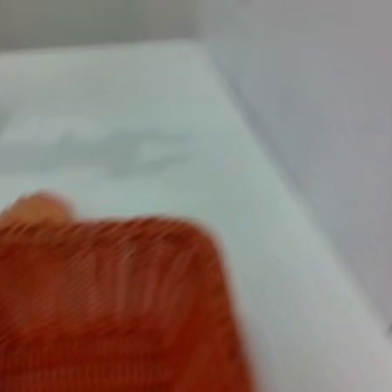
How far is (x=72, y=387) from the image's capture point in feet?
1.250

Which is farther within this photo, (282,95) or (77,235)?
(282,95)

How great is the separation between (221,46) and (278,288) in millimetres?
373

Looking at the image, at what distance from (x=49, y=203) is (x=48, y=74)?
0.316m

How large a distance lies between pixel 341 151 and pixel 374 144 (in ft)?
0.155

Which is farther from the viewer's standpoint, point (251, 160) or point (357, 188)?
point (251, 160)

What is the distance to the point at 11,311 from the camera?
1.310 feet

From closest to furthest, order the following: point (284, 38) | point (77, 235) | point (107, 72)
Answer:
point (77, 235), point (284, 38), point (107, 72)

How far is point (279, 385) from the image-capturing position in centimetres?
40.0

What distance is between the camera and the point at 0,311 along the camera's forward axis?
39.5 cm

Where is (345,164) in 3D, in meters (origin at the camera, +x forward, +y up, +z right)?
(0.451, 0.027, 0.127)

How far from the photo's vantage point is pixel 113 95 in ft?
2.367

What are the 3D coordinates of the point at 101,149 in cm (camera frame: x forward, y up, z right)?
(61.8, 5.6, -11.2)

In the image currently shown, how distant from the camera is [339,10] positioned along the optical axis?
1.418 ft

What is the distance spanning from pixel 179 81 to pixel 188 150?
0.177m

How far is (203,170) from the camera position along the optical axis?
60.0 centimetres

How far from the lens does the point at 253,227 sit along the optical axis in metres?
0.531
